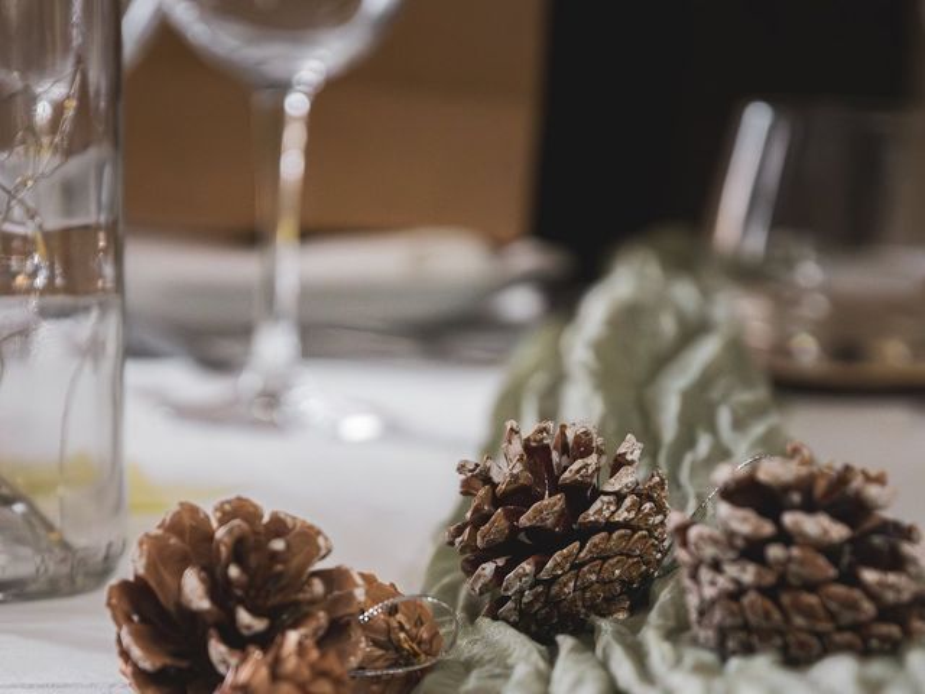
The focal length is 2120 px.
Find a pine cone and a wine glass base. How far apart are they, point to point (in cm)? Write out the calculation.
Pine cone: at (560, 529), depth ~ 47.8 cm
Wine glass base: at (288, 412), depth ~ 70.1 cm
Offset in the image plane ~ 8.2 cm
Depth offset = 70.1 - 47.8 = 22.3 cm
Distance = sqrt(offset in the image plane**2 + depth offset**2) = sqrt(8.2**2 + 22.3**2) = 23.8 cm
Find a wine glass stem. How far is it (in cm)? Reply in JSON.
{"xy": [276, 239], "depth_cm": 73.1}
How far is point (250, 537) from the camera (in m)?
0.46
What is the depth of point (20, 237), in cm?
50.9
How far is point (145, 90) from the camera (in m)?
1.00
